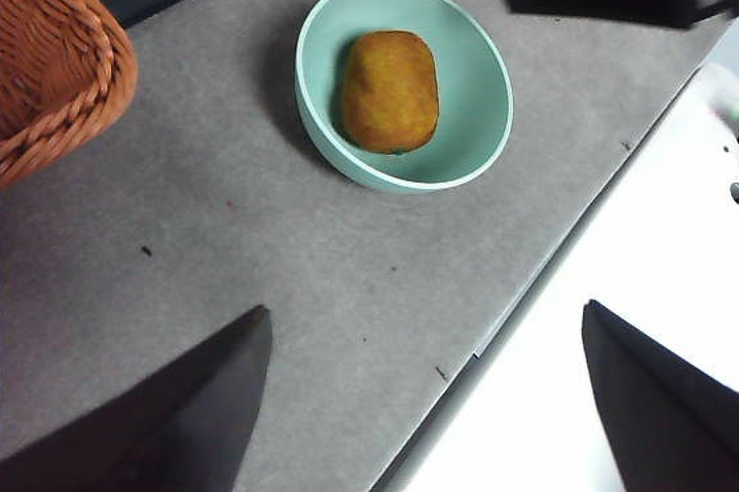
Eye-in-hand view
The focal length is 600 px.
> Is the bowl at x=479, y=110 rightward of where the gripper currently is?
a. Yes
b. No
a
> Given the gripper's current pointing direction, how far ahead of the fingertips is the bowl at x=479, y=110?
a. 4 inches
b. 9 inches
b
